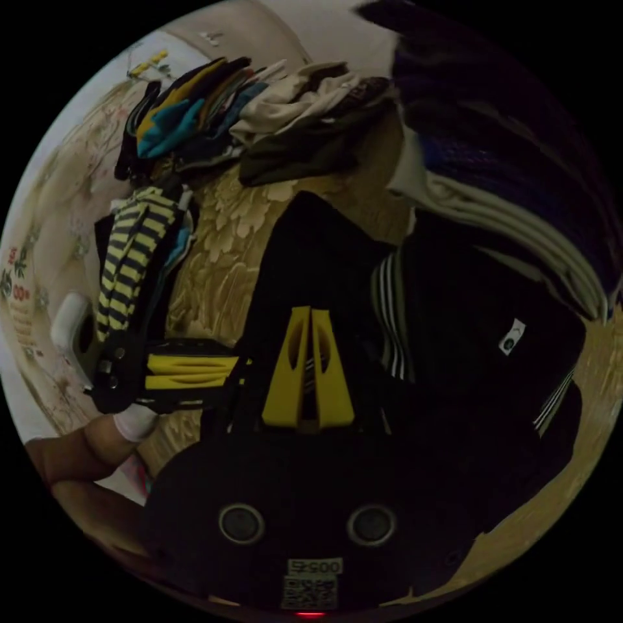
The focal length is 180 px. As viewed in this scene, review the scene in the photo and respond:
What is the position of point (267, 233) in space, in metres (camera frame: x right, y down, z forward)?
(-0.053, -0.105, 0.213)

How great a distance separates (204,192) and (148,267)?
0.697 ft

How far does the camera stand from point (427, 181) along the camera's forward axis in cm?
8.1

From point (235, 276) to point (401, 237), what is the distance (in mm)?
201

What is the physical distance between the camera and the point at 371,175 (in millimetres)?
166

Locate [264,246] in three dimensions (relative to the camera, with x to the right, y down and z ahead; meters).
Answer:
(-0.055, -0.086, 0.212)

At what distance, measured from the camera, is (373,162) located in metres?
0.165

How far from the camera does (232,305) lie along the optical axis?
0.223 m

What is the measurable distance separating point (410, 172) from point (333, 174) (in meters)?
0.134

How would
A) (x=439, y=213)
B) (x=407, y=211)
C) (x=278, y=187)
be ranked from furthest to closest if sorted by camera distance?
(x=278, y=187) → (x=407, y=211) → (x=439, y=213)

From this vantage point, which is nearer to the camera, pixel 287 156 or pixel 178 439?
pixel 287 156

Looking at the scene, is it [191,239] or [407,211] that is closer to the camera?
[407,211]

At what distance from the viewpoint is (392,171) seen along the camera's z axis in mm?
156

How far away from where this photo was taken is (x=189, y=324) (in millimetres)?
262

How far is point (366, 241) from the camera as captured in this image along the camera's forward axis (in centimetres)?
16.2

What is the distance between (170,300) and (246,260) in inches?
8.47

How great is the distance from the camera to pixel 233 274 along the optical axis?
0.228 meters

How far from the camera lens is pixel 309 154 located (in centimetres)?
17.4

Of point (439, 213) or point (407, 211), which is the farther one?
point (407, 211)

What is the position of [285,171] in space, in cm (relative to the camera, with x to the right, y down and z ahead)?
(-3.1, -19.6, 20.0)

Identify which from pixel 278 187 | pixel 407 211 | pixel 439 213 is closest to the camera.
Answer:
pixel 439 213

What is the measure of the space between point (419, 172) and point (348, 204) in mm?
103
